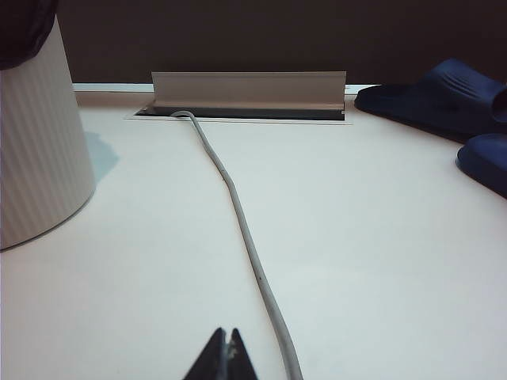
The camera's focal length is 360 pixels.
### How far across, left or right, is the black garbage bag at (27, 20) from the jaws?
Just about 0.179 m to the left.

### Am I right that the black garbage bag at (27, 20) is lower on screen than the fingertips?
No.

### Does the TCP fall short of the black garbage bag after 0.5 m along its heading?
no

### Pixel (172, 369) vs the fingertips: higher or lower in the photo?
In the photo, pixel (172, 369) appears lower than the fingertips.

